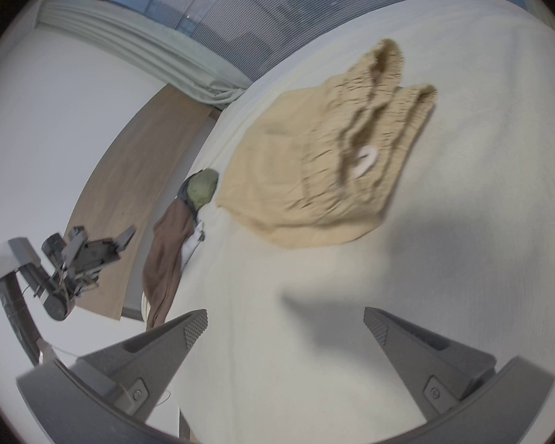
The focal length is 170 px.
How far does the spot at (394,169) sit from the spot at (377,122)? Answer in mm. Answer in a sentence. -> The spot at (377,122) and the spot at (394,169) sit about 36 millimetres from each other.
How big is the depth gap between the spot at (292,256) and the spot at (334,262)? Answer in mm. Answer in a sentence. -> The extra depth of the spot at (292,256) over the spot at (334,262) is 33 millimetres.
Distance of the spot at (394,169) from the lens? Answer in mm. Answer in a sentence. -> From the lens, the spot at (394,169) is about 105 millimetres away.
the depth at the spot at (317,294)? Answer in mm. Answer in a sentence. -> The camera sees the spot at (317,294) at a depth of 123 millimetres.
